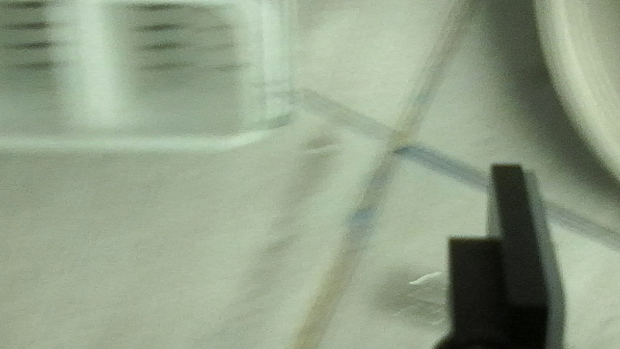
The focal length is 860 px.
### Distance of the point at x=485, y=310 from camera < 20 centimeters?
Yes

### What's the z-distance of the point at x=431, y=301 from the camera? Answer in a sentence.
The point at x=431, y=301 lies at roughly 37.0 centimeters from the camera.

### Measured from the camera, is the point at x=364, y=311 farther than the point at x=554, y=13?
Yes

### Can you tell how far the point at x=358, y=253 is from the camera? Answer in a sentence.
The distance from the camera to the point at x=358, y=253 is 36.4 centimeters.

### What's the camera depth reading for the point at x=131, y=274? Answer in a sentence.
The depth of the point at x=131, y=274 is 36.8 centimeters.

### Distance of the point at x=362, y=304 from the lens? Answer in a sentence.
From where the picture was taken, the point at x=362, y=304 is about 37.1 centimeters away.

